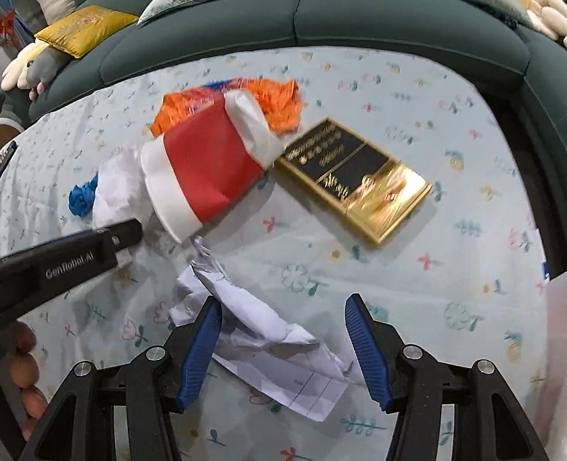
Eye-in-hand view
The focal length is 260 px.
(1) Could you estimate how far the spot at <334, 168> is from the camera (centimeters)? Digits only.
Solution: 16.2
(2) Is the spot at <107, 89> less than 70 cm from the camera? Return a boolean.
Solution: true
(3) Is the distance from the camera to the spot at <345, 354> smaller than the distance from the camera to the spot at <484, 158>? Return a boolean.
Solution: true
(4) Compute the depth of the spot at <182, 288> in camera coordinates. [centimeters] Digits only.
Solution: 15.5
